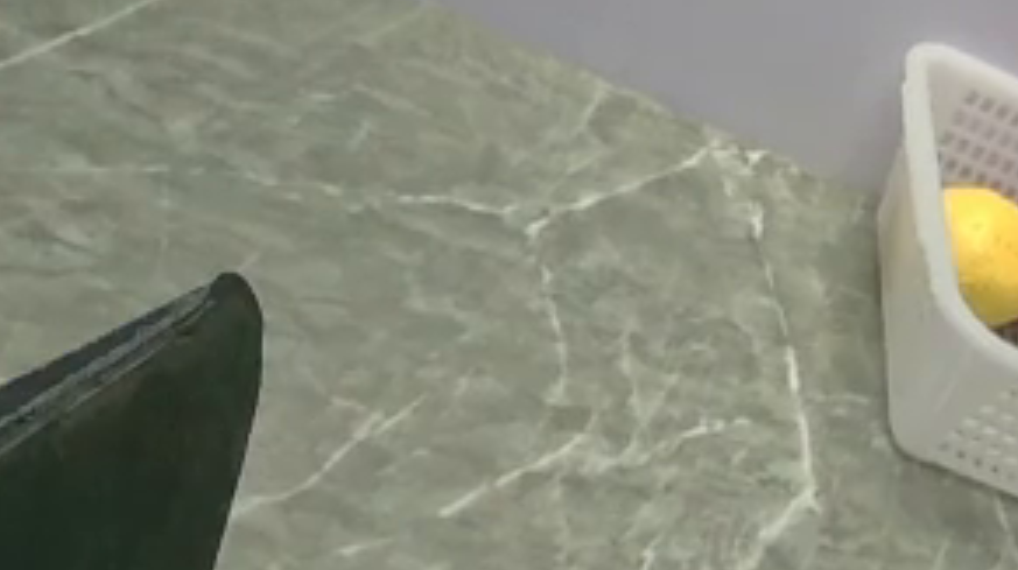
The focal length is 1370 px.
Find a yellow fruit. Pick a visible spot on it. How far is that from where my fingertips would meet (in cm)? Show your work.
Where the fingertips would meet: pixel (647, 325), depth ≈ 14.9 cm
Yellow fruit: pixel (1005, 267), depth ≈ 71.1 cm
Ahead = object depth - fingertip depth = 71.1 - 14.9 = 56.2 cm
Right of the fingertips ≈ 16.4 cm
Down from the fingertips ≈ 3.7 cm
Distance = √(ahead² + right² + down²) = √(56.2² + 16.4² + 3.7²) = 58.7 cm
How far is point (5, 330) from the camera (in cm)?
48.6
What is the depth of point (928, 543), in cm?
62.6
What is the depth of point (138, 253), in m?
0.54
